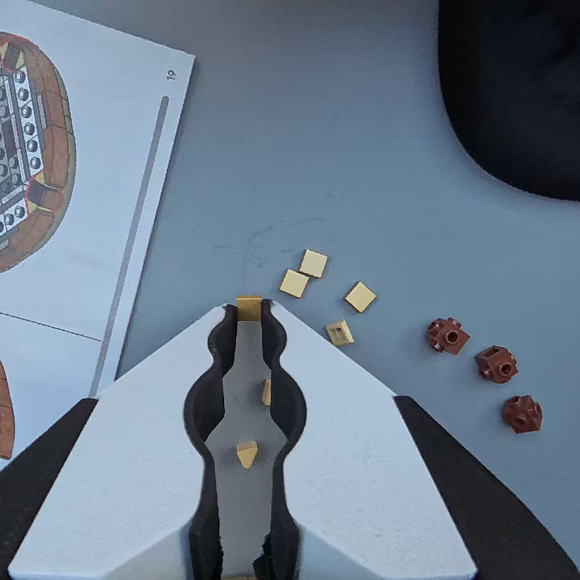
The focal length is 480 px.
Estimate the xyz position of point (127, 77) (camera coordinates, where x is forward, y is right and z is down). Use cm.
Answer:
(15.6, -5.2, -6.5)

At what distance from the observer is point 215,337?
0.115 meters

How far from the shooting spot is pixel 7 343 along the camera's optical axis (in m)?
0.153

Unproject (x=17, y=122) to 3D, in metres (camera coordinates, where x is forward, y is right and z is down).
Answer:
(0.152, -0.087, -0.051)

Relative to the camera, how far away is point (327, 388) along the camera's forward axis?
97 mm

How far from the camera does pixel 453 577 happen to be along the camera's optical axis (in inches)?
2.41

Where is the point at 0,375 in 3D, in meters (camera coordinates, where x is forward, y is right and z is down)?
(0.152, -0.100, 0.030)

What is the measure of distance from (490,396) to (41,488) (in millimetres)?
154

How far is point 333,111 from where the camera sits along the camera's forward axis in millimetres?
165

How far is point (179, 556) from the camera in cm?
6.4

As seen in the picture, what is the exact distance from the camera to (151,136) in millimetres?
157

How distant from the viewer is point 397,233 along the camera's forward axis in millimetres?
169

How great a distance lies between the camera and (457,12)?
15.9 cm
